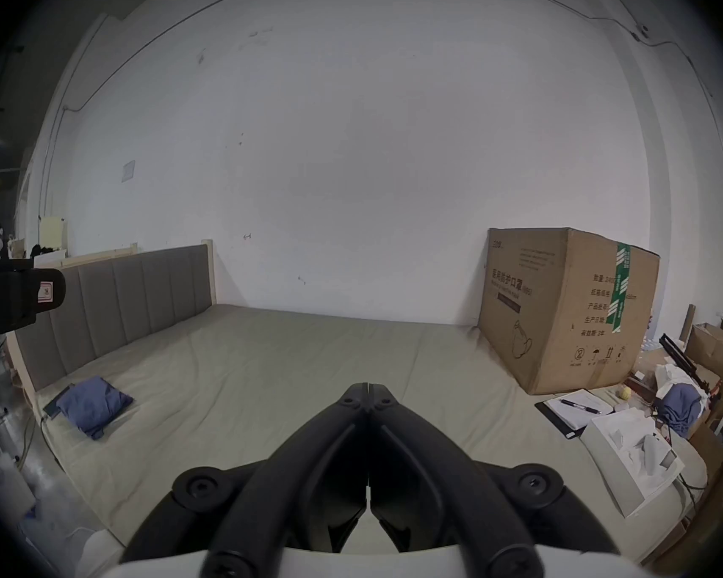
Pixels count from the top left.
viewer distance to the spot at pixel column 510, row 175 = 961 millimetres
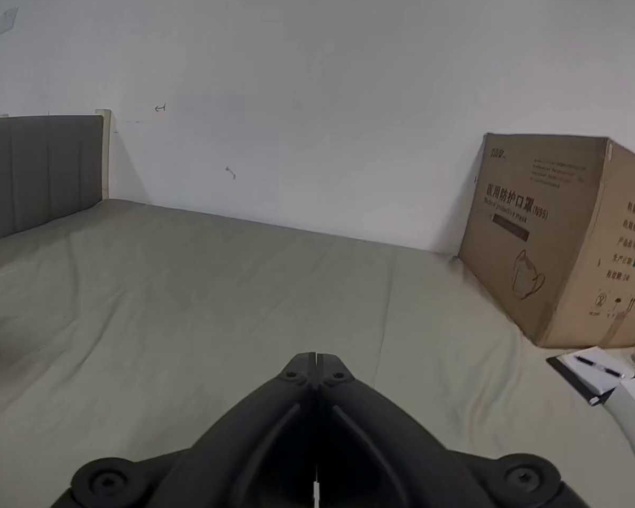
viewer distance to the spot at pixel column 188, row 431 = 301 millimetres
